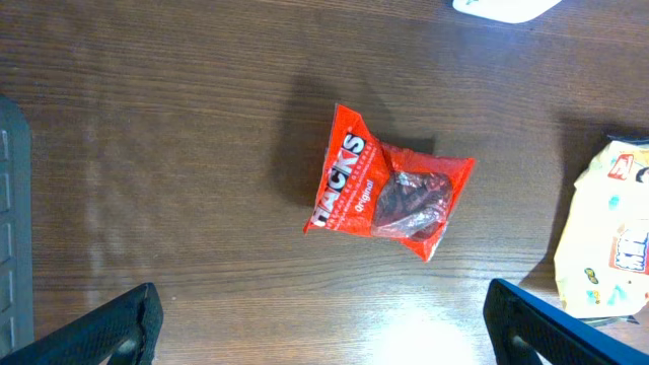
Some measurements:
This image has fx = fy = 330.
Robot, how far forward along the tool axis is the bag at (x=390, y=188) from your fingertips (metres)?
around 0.201 m
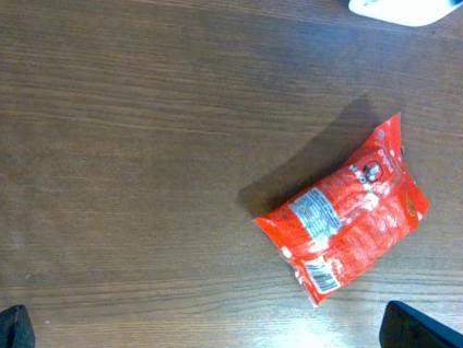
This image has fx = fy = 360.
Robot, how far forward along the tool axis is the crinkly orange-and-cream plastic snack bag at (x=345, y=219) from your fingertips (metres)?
around 0.201 m
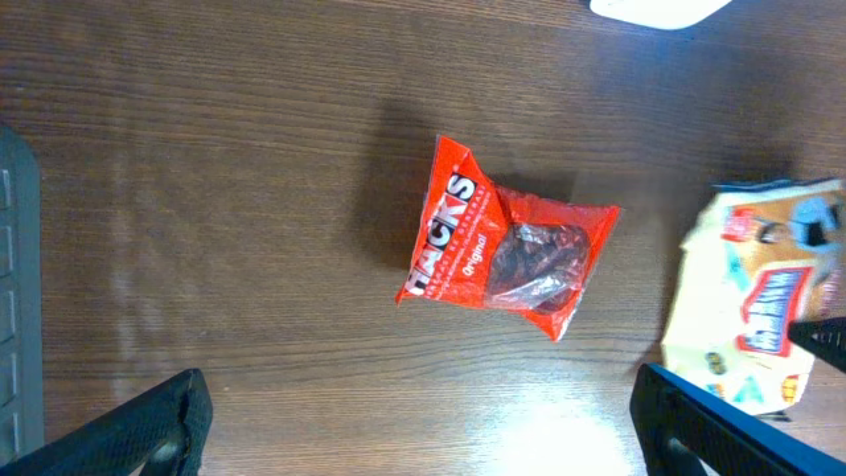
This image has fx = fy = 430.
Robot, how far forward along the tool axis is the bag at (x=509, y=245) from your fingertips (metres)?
around 0.201 m
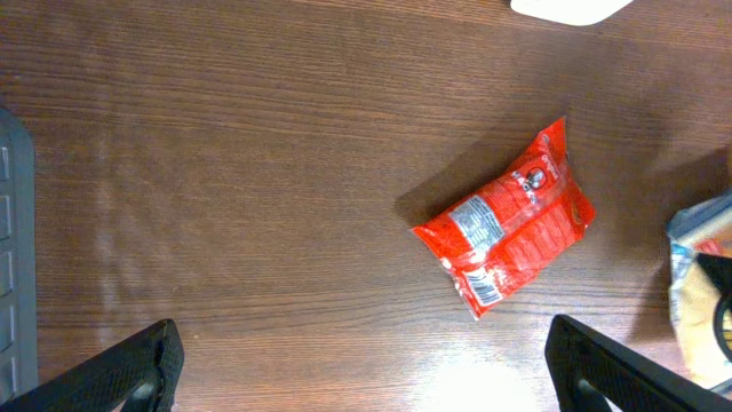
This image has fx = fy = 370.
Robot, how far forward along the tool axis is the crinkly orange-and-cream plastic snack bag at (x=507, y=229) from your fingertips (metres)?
around 0.202 m
